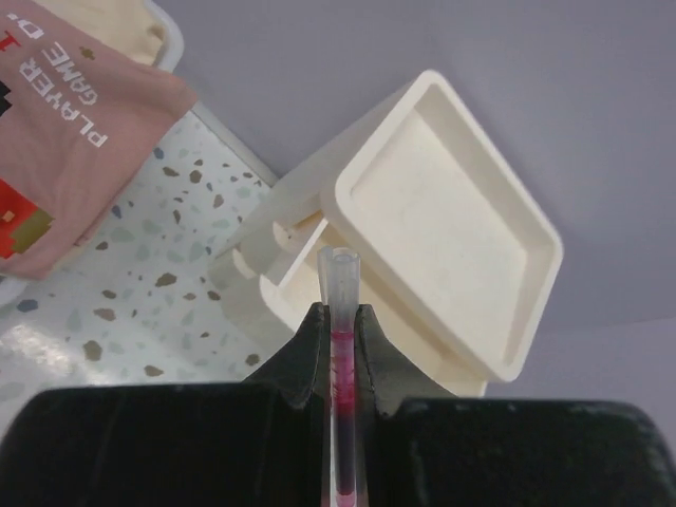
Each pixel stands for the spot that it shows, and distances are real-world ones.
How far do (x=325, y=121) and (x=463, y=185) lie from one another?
0.18 metres

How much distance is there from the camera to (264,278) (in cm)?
29.4

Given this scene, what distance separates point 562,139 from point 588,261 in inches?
6.79

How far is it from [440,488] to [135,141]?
0.40 metres

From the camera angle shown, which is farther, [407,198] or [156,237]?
[156,237]

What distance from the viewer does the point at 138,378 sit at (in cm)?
42.9

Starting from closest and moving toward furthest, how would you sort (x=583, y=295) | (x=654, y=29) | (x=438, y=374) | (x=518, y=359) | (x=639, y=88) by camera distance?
(x=654, y=29) < (x=639, y=88) < (x=518, y=359) < (x=438, y=374) < (x=583, y=295)

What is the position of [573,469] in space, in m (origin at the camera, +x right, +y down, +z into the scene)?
(0.016, 0.015, 0.029)

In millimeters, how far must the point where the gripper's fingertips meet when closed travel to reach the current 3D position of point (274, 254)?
271

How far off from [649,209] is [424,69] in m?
0.27

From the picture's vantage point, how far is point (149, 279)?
1.504ft

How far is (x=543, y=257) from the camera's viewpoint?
0.48 metres

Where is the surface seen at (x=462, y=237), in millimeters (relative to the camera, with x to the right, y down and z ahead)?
(120, -24, 432)

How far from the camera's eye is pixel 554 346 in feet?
1.97

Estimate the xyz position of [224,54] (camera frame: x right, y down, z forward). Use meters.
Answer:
(-0.147, -0.248, 0.497)

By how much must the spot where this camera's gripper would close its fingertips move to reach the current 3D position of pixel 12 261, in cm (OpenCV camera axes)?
(-23.3, -1.7, 13.9)

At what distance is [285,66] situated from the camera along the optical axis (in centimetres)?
47.4

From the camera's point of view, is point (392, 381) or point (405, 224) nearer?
point (392, 381)

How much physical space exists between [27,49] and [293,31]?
0.811 ft

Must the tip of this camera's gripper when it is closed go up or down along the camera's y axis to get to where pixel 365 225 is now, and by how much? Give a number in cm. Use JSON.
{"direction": "up", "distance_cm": 4.6}

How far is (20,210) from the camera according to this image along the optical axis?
296 mm

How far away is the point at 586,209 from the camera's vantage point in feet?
1.48

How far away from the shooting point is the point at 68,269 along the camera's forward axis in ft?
1.35

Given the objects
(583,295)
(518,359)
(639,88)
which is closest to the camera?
(639,88)

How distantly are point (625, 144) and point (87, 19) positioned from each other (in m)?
0.51

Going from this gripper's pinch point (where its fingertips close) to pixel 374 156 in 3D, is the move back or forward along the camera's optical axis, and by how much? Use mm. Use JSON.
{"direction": "forward", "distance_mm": 201}

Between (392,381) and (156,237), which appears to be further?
(156,237)
